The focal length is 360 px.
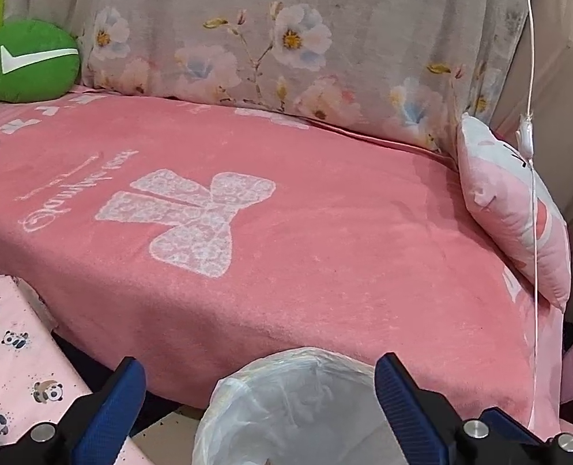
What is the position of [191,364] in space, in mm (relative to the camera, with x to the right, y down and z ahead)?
(-124, 172, 429)

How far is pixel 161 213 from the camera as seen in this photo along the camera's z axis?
492 millimetres

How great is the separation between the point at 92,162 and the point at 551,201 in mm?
971

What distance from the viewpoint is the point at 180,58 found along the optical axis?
2.927 feet

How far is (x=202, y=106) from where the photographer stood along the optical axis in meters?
0.925

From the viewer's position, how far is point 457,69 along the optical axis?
0.735 meters

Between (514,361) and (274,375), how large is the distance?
33.4cm

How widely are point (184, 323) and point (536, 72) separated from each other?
0.922 metres

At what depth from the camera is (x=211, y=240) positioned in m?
0.467

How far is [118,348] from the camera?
0.453 meters

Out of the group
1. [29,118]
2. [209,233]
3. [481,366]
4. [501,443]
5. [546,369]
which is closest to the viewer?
[501,443]

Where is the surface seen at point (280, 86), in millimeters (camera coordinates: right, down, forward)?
(-11, -393, 897)

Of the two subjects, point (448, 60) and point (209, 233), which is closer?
point (209, 233)

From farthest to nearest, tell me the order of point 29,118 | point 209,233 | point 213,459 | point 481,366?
point 29,118 > point 209,233 > point 481,366 > point 213,459

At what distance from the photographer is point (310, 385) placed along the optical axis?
39.8 cm

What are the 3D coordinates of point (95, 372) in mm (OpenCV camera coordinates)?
(-321, 233, 503)

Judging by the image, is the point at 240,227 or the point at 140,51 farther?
the point at 140,51

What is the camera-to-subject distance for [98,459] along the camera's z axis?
0.224 feet

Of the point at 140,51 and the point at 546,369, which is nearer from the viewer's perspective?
the point at 546,369

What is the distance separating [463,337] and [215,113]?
2.550 ft

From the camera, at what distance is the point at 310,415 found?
1.408ft

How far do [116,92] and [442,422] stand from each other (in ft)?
3.977

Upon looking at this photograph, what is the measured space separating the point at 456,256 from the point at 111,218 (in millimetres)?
546
